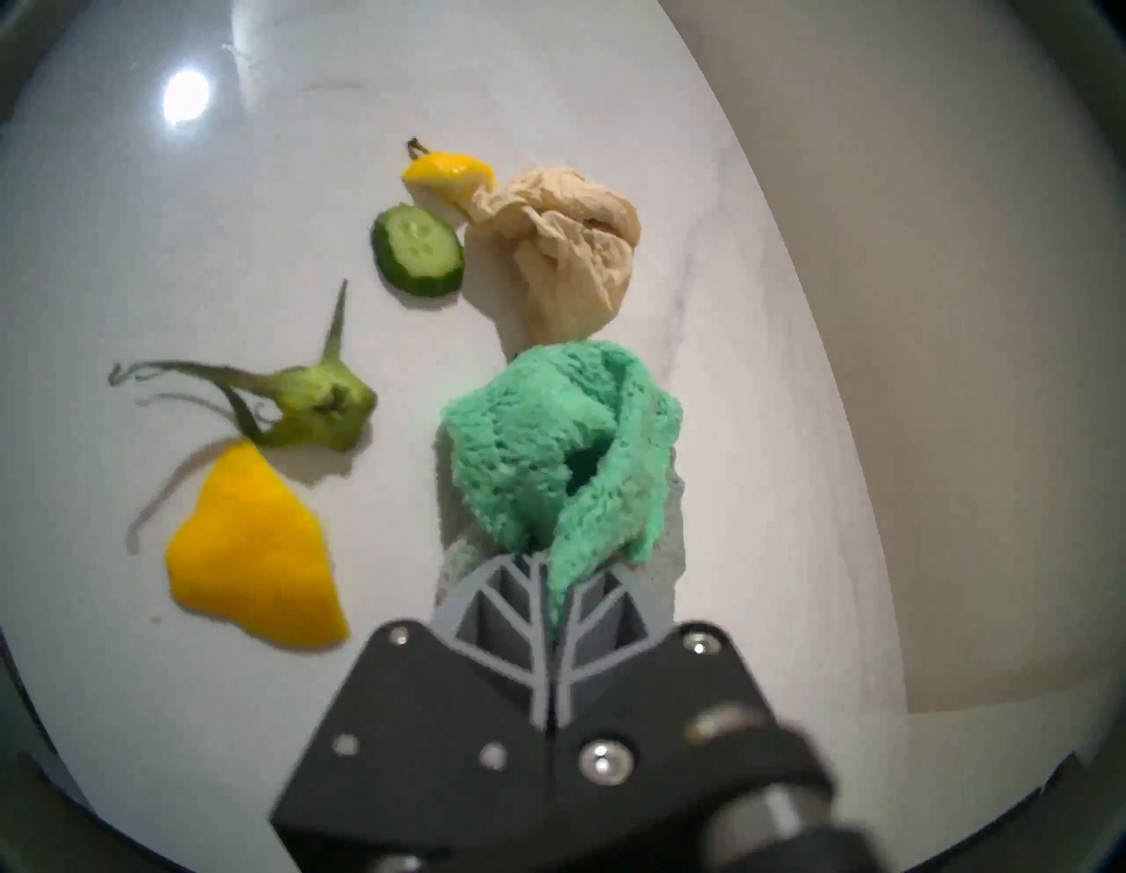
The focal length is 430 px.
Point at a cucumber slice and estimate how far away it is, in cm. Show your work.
Location: (418, 250)
Edge pixels: (372, 251), (463, 251)
Span in pixels = 463 - 372 = 91 px
Actual span ≈ 2.6 cm
Distance = focal length * actual span / span in pixels = 430 * 2.6 / 91 = 12.3 cm
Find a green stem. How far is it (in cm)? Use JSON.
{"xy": [317, 406], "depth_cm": 8.1}
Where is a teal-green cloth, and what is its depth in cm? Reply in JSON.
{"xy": [548, 445], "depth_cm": 10.0}
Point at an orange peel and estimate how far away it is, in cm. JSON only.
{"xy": [255, 548], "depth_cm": 6.9}
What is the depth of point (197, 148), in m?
0.079
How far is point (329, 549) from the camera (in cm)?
8.4
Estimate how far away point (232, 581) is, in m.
0.067
